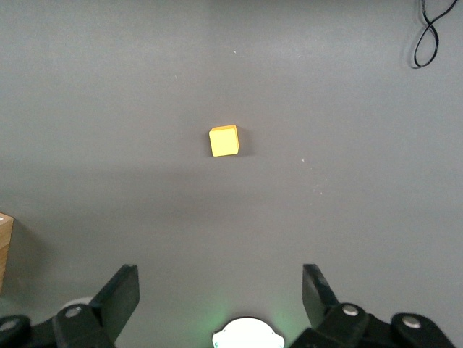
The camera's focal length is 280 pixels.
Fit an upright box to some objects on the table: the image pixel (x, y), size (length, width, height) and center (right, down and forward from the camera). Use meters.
- yellow cube: [224, 141]; [0.052, 0.052, 0.054]; [-0.012, -0.069, 0.563] m

